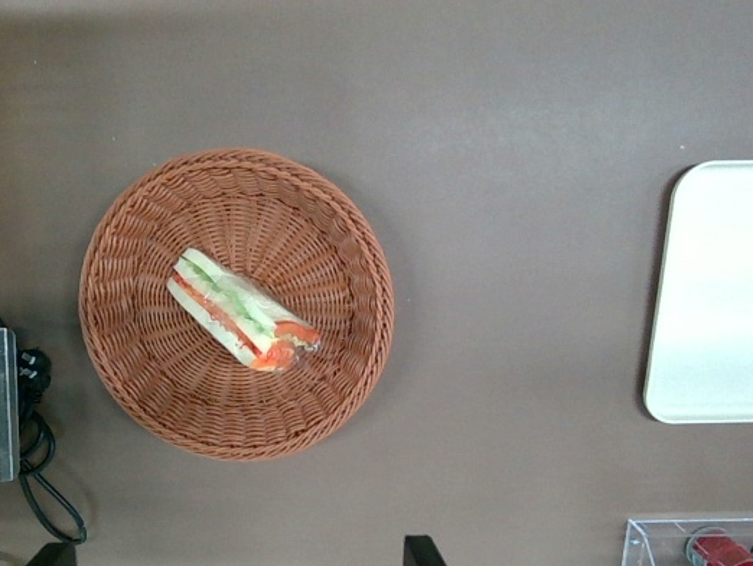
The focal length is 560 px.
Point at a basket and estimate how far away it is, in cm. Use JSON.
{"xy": [144, 363], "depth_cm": 56.9}
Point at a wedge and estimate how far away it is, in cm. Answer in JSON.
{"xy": [241, 309], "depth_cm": 47.4}
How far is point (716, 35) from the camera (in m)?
0.50
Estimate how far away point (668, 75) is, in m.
0.51
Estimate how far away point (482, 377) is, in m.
0.59
